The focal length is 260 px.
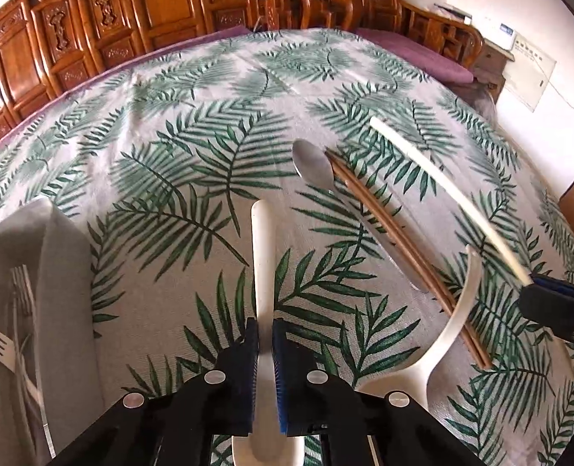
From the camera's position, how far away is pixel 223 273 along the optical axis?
0.510 ft

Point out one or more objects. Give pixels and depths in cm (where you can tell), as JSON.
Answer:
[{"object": "cream plastic spoon", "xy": [262, 269]}, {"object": "grey utensil tray", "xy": [65, 294], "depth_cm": 11.0}, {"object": "metal spoon", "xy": [313, 168], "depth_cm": 19.7}]

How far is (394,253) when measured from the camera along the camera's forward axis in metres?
0.166

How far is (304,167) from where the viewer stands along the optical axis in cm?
19.6

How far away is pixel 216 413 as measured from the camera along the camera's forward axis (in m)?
0.063

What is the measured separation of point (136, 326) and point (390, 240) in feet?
0.573

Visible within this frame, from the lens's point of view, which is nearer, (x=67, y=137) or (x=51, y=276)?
(x=51, y=276)

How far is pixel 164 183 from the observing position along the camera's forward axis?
19.7 cm

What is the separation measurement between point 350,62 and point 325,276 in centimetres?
38.0

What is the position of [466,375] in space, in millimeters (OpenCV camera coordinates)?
(118, 85, 120)

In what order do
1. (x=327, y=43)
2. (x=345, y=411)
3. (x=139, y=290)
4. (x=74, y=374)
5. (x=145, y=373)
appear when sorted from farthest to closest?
1. (x=327, y=43)
2. (x=139, y=290)
3. (x=145, y=373)
4. (x=74, y=374)
5. (x=345, y=411)

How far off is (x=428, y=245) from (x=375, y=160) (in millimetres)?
87

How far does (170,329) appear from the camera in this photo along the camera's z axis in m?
0.134

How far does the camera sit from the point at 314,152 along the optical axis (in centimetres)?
20.0

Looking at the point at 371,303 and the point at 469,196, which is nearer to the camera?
the point at 371,303

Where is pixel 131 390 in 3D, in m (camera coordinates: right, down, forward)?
(-0.089, 0.089, 0.112)

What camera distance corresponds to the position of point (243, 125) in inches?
9.41

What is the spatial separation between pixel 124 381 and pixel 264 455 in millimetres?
91
